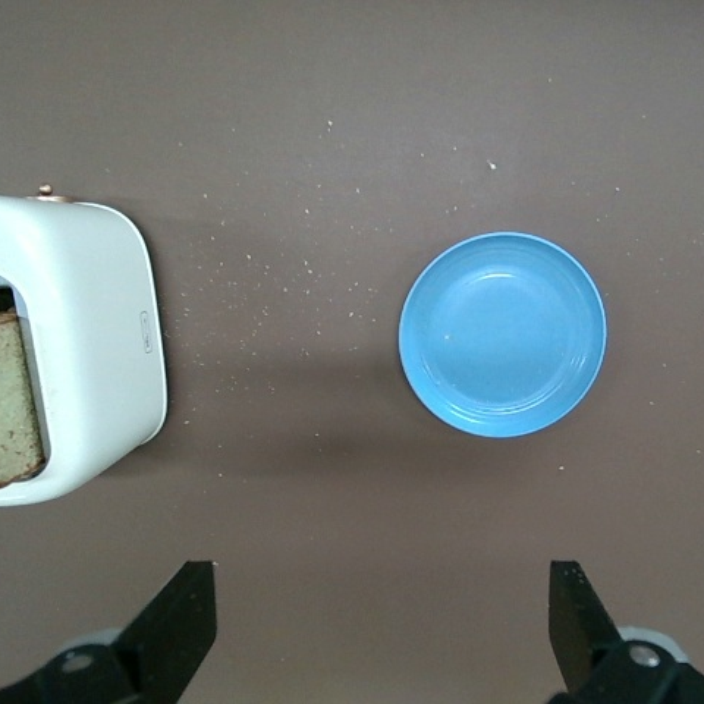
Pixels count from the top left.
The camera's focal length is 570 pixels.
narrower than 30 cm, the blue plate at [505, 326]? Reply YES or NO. YES
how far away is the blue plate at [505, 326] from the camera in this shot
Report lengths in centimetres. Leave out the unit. 55.4
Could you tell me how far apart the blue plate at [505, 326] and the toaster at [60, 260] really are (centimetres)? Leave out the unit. 37.2
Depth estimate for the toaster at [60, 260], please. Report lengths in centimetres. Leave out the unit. 39.3
